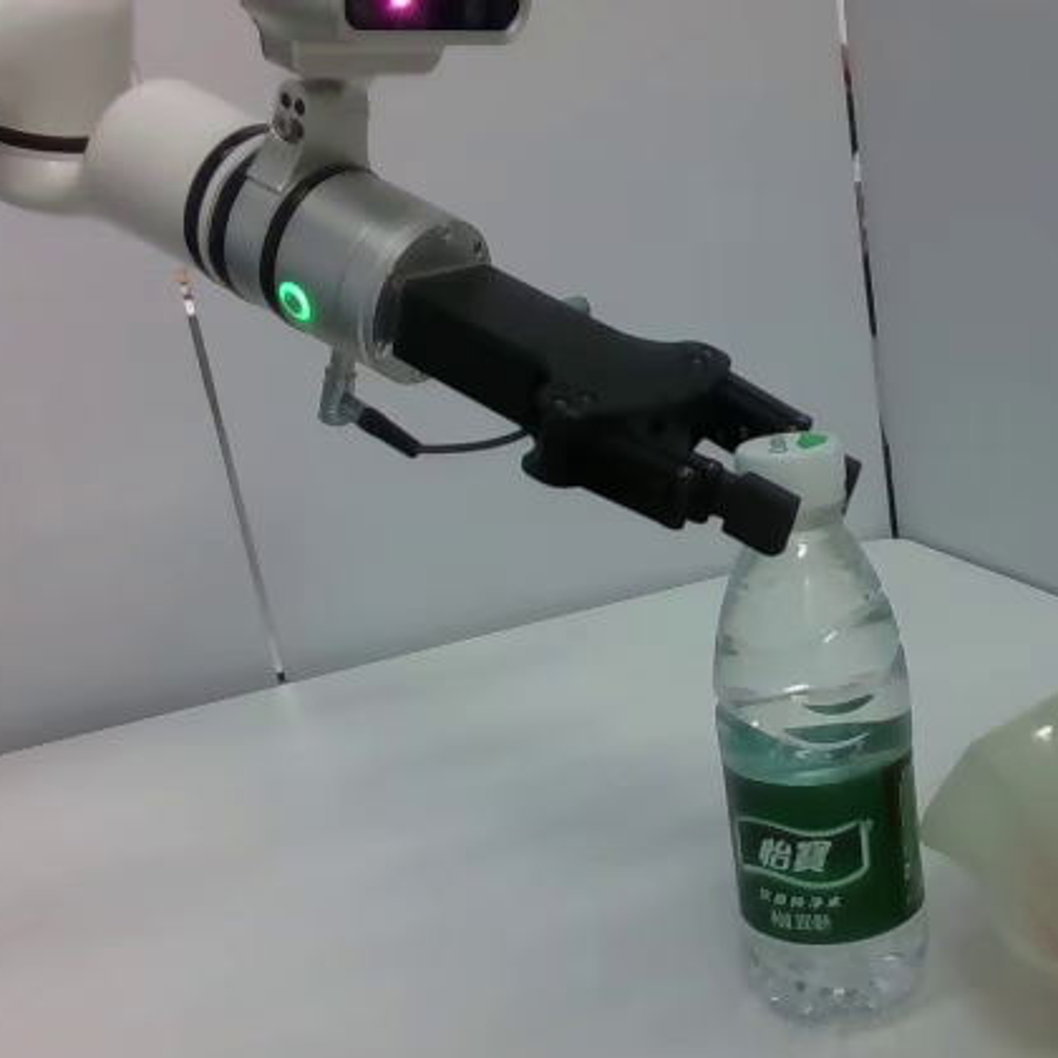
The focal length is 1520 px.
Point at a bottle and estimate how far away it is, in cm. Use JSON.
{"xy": [812, 678], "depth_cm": 45.1}
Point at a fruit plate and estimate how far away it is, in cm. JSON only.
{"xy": [1041, 794], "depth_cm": 52.7}
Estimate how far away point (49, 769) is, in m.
0.792
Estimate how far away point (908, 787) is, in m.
0.479
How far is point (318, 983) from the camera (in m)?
0.548
